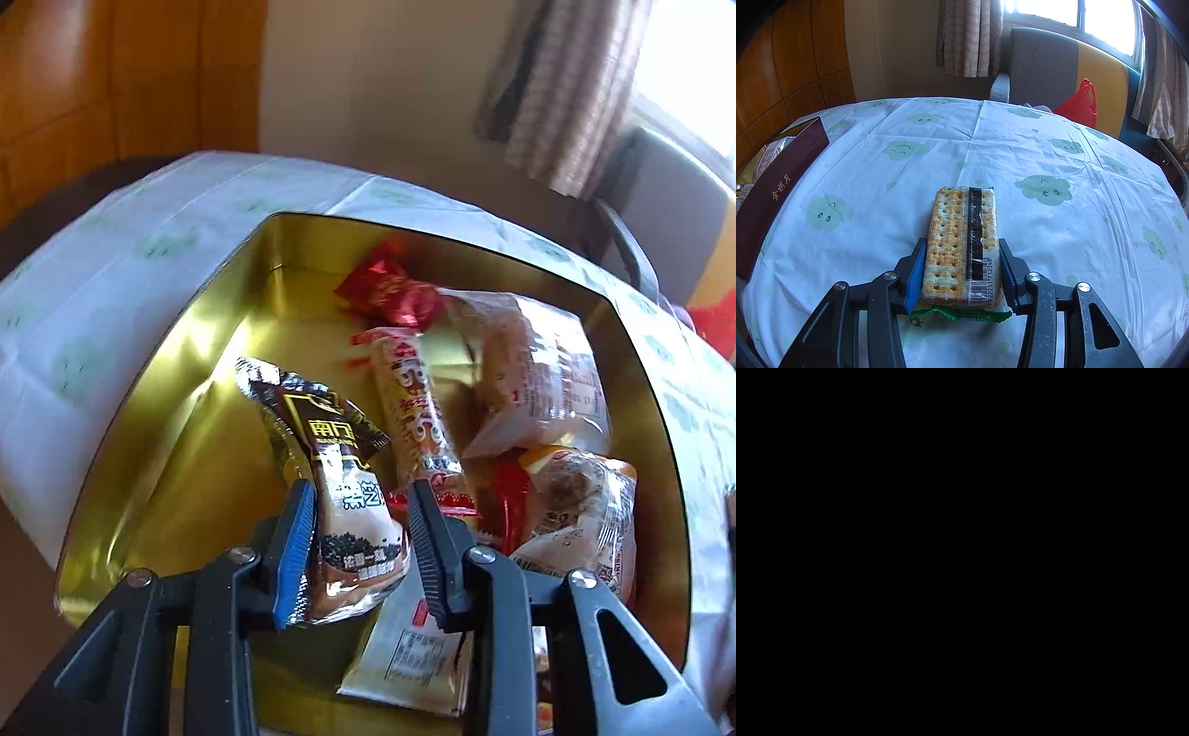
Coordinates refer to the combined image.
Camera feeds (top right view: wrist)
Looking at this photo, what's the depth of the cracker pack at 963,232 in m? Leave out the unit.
0.111
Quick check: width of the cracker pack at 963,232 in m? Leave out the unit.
0.044
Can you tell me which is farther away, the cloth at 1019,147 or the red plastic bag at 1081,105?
red plastic bag
